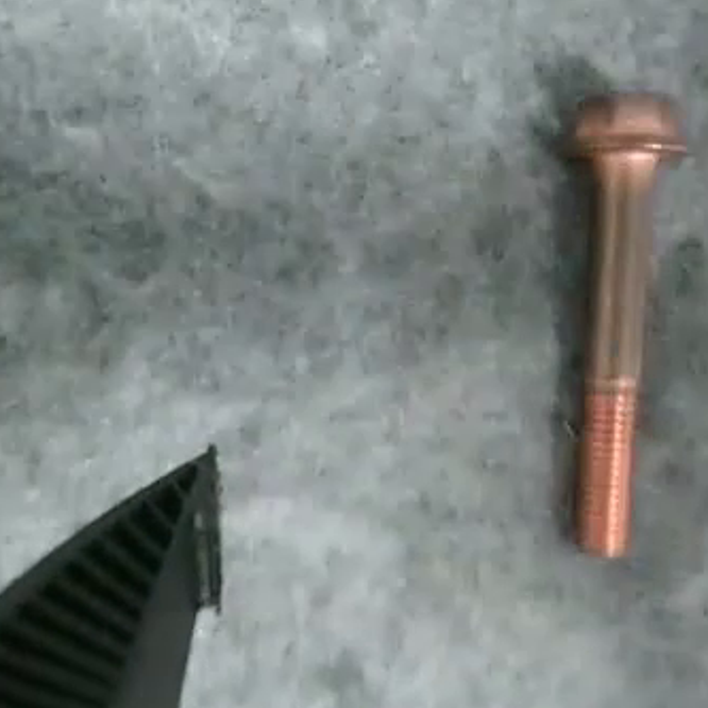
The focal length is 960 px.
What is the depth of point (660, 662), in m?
0.161
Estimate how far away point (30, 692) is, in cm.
8.9
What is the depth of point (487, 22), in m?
0.158
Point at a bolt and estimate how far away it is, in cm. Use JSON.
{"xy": [617, 330], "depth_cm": 15.5}
